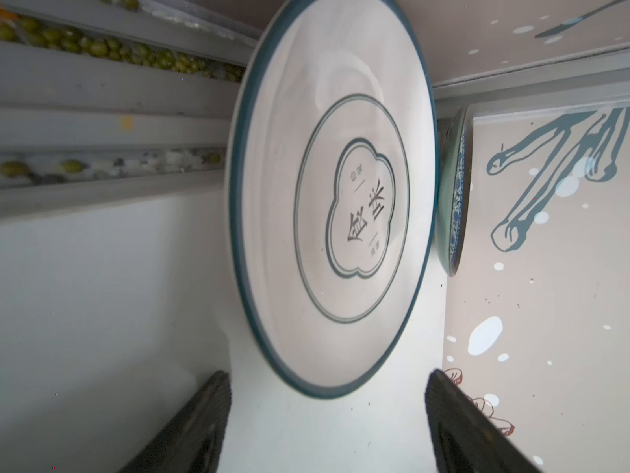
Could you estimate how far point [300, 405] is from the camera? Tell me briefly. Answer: That's 5.4 inches.
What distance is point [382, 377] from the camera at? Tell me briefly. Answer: The camera is 8.5 inches from point [382, 377].
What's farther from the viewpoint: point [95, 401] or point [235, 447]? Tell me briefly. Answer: My answer is point [235, 447].
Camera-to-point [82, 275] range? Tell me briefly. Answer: The depth is 2.6 inches.
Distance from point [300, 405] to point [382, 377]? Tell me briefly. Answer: Roughly 4.1 inches.
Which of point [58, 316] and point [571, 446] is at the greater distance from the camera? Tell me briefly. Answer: I think point [571, 446].
